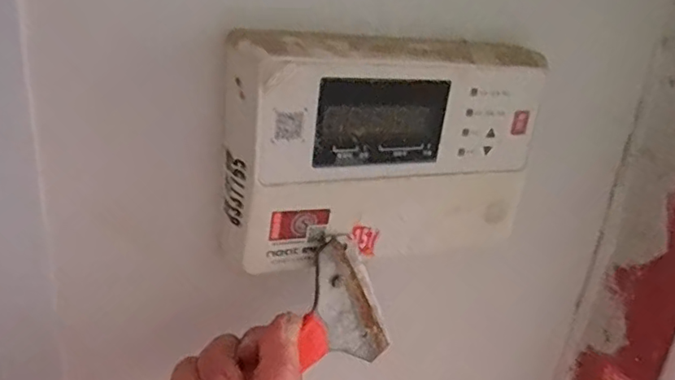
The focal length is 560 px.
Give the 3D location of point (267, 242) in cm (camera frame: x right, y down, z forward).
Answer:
(-3.7, 2.7, 29.7)

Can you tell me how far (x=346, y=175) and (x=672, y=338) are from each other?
0.916 feet

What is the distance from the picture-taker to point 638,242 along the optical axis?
1.376 feet

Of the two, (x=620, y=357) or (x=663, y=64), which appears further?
(x=620, y=357)

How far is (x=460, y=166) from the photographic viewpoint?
32.6cm

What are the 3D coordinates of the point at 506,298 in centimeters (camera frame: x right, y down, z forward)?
(18.5, 11.9, 61.0)

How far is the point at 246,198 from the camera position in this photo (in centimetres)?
28.1

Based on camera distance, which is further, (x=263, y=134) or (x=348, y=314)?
(x=348, y=314)

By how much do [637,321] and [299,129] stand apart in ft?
1.046

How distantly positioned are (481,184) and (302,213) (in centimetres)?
11.5

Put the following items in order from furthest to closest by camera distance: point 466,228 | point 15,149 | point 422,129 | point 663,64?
point 663,64, point 466,228, point 422,129, point 15,149

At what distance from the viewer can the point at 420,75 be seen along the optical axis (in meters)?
0.289

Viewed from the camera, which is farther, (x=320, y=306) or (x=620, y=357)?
(x=620, y=357)

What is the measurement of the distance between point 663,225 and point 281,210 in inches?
11.28

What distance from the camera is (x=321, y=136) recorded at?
0.283 m

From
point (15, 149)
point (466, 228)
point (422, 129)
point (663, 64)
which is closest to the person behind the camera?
point (15, 149)

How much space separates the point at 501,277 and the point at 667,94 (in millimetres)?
280

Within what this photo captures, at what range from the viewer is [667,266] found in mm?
398

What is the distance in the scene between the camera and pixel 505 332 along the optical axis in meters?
0.615

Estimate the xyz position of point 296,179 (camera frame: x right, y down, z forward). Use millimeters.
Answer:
(-21, -5, 286)

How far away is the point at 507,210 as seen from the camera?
13.79 inches

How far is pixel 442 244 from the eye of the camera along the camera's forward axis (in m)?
0.345

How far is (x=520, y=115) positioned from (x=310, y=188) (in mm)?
134
